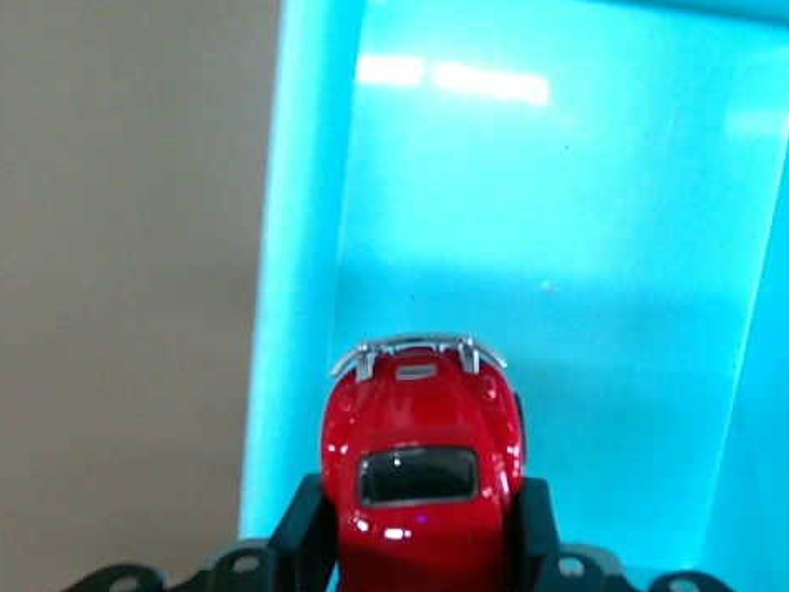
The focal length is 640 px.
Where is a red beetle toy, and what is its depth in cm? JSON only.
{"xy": [421, 504], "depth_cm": 12.6}
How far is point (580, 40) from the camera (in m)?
0.313
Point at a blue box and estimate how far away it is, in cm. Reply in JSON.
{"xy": [599, 213], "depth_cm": 32.7}
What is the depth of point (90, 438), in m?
0.334
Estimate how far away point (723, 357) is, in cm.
34.2
